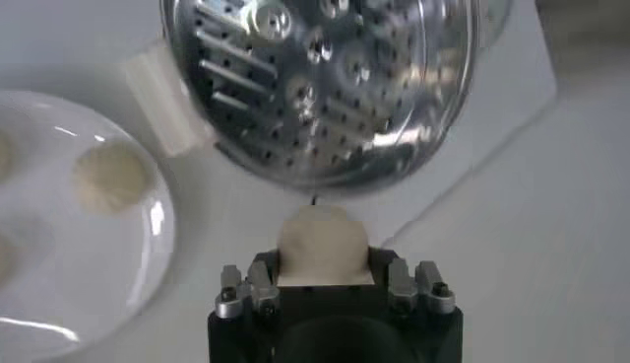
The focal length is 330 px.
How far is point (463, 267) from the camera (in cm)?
66.6
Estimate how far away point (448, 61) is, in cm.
35.0
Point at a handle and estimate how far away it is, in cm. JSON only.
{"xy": [158, 87], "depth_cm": 25.0}
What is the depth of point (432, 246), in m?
0.628
